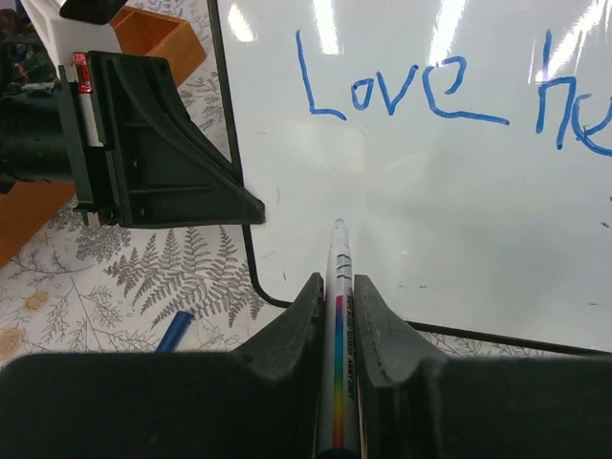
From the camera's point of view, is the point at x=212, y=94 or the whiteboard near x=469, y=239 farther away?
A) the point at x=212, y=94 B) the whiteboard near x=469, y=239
A
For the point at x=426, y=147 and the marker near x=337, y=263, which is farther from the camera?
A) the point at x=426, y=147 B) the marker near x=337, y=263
A
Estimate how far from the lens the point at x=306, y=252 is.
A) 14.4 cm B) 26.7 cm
B
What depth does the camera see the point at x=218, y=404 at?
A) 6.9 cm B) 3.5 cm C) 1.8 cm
B
